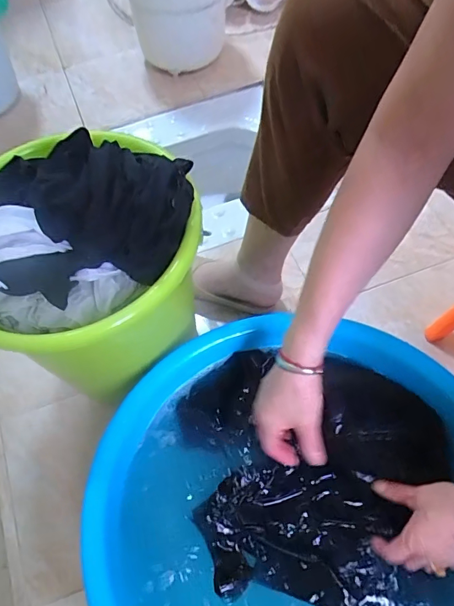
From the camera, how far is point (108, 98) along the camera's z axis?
1.12 meters

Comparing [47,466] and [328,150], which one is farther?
[47,466]

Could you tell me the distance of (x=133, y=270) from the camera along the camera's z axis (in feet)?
1.61

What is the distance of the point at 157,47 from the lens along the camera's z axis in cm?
108.0

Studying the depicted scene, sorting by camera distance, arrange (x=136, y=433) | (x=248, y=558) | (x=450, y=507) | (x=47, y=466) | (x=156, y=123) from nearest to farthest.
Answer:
(x=450, y=507), (x=248, y=558), (x=136, y=433), (x=47, y=466), (x=156, y=123)

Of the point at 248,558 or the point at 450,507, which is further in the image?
the point at 248,558

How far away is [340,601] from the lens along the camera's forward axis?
0.43 metres

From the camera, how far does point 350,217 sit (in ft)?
1.25

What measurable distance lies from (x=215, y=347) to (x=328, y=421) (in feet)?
0.58

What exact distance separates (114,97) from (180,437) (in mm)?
920

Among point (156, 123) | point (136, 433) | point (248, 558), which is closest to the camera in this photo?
point (248, 558)

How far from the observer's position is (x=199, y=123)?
3.563 feet

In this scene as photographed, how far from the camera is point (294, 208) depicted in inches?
22.41

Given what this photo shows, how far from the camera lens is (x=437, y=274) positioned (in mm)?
796

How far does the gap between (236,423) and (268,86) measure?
1.253ft

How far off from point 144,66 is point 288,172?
845mm

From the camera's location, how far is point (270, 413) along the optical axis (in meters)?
0.45

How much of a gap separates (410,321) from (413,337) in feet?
0.11

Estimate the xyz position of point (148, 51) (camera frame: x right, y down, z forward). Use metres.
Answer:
(-0.184, -0.570, 1.104)

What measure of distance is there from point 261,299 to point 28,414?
0.44 metres

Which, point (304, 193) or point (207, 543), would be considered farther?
point (304, 193)

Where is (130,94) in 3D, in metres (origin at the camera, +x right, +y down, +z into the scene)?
(-0.235, -0.492, 1.132)

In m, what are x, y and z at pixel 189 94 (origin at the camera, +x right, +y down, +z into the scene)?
(-0.089, -0.480, 1.108)
